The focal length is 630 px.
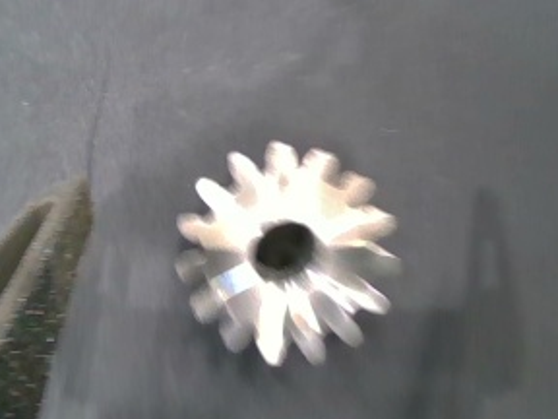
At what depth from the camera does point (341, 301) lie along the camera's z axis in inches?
5.73

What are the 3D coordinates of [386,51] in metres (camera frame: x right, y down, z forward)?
(0.029, -0.043, 0.171)

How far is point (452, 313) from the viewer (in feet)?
0.580

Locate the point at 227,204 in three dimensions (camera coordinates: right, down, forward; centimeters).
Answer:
(-1.2, -0.1, 14.3)

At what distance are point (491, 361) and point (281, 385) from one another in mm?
60

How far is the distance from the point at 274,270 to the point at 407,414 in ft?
0.205

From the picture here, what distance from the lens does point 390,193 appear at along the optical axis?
6.84 inches

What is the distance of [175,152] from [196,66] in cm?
2.3

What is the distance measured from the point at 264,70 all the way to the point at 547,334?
0.109 m

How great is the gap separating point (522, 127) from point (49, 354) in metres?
0.135

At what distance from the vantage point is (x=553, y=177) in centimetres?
17.6

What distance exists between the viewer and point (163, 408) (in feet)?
0.572

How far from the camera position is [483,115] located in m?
0.173

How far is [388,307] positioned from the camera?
0.577 ft

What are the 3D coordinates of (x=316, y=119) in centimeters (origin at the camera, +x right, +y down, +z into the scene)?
(1.0, -2.4, 17.1)

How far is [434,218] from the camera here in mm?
175

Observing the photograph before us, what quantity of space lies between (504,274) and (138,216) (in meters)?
0.103

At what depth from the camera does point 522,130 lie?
6.86 inches
